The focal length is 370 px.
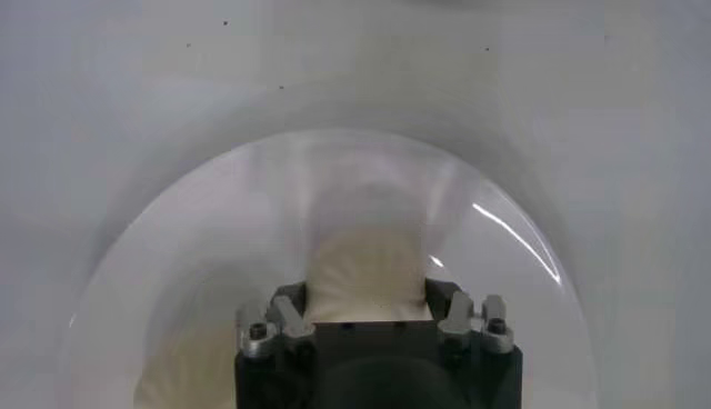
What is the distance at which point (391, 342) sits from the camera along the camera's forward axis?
145 mm

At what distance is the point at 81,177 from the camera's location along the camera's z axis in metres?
0.236

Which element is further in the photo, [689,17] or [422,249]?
[689,17]

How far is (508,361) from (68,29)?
32.6cm

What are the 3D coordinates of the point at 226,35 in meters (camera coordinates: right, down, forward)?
(-0.092, -0.122, 0.252)

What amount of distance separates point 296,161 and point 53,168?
159 mm

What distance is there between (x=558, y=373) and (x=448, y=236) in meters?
0.114

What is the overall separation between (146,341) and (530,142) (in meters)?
0.287

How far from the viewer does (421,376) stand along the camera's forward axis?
12.5 cm

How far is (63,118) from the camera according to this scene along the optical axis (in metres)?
0.238

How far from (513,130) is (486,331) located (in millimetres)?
169

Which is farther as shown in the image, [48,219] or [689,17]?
[689,17]

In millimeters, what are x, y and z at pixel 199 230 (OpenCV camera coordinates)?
(-96, 12, 222)

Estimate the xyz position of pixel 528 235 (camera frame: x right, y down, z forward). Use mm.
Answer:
(111, 16, 237)

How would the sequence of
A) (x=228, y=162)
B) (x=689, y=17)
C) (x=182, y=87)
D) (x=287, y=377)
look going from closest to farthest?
1. (x=287, y=377)
2. (x=228, y=162)
3. (x=182, y=87)
4. (x=689, y=17)

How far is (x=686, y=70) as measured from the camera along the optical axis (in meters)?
0.283

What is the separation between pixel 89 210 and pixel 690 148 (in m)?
0.431

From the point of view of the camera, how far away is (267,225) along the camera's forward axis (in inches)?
9.14

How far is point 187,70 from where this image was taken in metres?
0.248

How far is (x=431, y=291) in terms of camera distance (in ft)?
0.701

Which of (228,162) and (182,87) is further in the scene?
(182,87)

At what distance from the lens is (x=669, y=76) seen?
0.921 feet

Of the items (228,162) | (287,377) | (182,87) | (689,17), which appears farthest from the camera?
(689,17)
